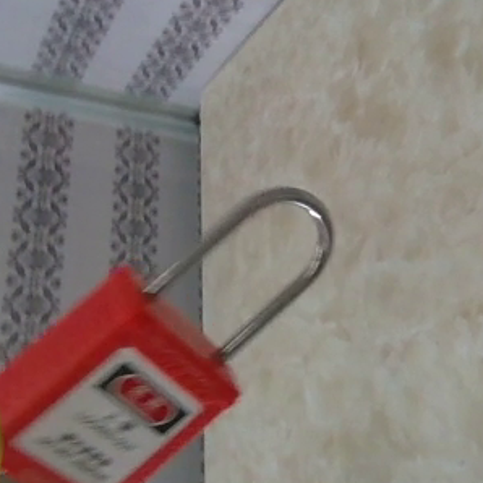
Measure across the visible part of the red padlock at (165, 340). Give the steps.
Actual size: about 4.1 cm
Edge pixels: (110, 275), (225, 409)
Size in pixels = sqrt((225 - 110)^2 + (409 - 275)^2) = 177 px
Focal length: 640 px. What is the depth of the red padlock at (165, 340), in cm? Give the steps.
Depth = focal length * actual size / size in pixels = 640 * 4.1 / 177 = 14.8 cm
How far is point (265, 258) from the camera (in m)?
0.728
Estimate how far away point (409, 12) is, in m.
0.572
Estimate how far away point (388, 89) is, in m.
0.580
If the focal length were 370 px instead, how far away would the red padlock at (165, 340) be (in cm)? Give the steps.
Depth = focal length * actual size / size in pixels = 370 * 4.1 / 177 = 8.6 cm
